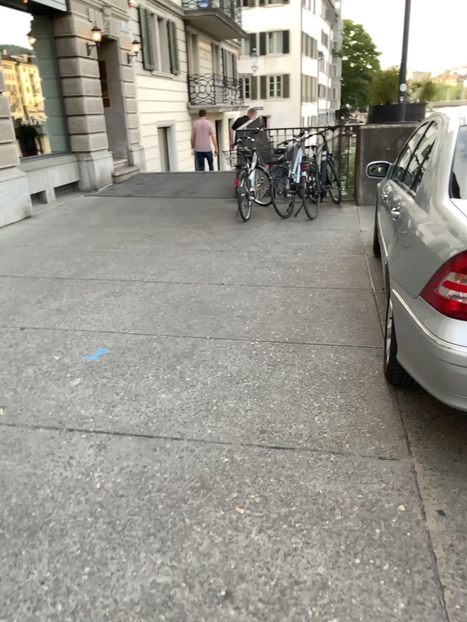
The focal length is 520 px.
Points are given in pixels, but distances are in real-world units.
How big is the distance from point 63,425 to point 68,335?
1.10m

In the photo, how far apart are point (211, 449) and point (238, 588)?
2.37ft

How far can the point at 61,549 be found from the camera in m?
1.81

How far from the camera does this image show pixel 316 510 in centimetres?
195

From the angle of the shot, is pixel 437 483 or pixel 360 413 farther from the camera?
pixel 360 413

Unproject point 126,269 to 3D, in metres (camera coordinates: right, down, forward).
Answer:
(-1.01, -0.37, 4.85)

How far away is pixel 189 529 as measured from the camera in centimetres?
187

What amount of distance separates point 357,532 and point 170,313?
92.1 inches

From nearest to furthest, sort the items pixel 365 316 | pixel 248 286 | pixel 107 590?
pixel 107 590 < pixel 365 316 < pixel 248 286

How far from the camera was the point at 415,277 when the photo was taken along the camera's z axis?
211 cm

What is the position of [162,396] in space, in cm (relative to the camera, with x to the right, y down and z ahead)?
(-38, 46, 275)

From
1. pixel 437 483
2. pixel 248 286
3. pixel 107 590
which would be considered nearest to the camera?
pixel 107 590

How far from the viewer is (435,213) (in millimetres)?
2213

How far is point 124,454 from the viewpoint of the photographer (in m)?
2.29

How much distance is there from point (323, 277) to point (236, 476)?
8.99 feet

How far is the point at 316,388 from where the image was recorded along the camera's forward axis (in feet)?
9.16

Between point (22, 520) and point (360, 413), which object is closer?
point (22, 520)

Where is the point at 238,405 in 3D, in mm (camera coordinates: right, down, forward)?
(20, 495, 2643)

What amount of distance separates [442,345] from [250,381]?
126 cm

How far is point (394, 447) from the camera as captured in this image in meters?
2.30

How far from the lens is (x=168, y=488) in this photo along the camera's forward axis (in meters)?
2.08

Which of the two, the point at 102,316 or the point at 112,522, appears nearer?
the point at 112,522

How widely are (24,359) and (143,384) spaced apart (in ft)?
2.79
